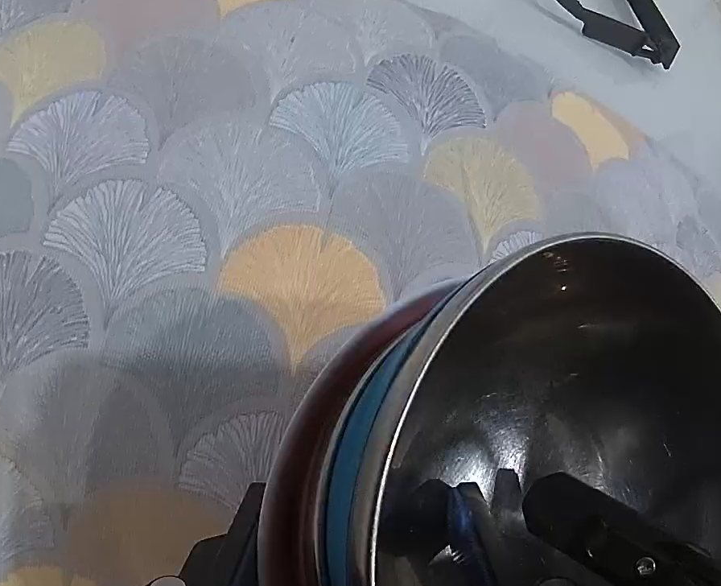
The steel bowl at pixel (x=596, y=382) vs the surface at (x=488, y=220): is the first one nearer the camera? Answer yes or no.
Answer:
Yes.
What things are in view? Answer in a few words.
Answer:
Nested metal bowls, fan-patterned cloth, black gripper parts, black object at the top
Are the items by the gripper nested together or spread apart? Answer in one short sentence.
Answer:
They are nested together.
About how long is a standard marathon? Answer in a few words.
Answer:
About 42.2 kilometres
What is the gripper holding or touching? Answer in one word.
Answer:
Bowls
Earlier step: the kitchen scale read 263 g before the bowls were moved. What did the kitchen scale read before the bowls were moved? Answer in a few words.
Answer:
263 g
